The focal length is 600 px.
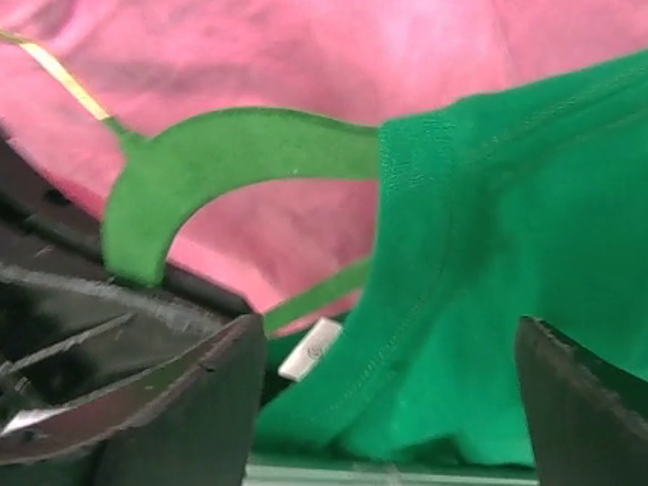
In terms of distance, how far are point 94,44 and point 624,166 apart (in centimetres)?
25.1

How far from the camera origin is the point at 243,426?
0.13 m

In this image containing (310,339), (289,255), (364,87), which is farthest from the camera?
(289,255)

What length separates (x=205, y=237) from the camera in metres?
0.41

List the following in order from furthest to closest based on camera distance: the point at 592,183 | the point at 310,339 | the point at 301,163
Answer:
the point at 310,339
the point at 301,163
the point at 592,183

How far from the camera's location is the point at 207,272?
441mm

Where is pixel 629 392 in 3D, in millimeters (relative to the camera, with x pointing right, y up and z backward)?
(48, -24, -88)

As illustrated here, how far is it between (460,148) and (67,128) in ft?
0.90

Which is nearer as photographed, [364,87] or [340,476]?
[340,476]

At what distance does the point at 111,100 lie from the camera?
32.3 centimetres

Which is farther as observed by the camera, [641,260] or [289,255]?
[289,255]

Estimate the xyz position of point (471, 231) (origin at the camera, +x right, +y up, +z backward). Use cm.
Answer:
(3.7, 0.3, -14.6)

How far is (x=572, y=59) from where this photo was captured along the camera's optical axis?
9.64 inches

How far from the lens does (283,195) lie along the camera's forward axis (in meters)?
0.36

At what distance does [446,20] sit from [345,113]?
0.278ft

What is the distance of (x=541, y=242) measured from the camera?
0.472 ft

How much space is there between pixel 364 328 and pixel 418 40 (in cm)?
13.7

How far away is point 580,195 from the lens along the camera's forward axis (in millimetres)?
135

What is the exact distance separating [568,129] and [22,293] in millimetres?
177

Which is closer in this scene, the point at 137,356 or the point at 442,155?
the point at 442,155

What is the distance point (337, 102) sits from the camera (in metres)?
0.30

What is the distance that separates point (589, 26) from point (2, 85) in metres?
0.28

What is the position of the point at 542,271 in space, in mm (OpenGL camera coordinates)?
(57, -7, -149)
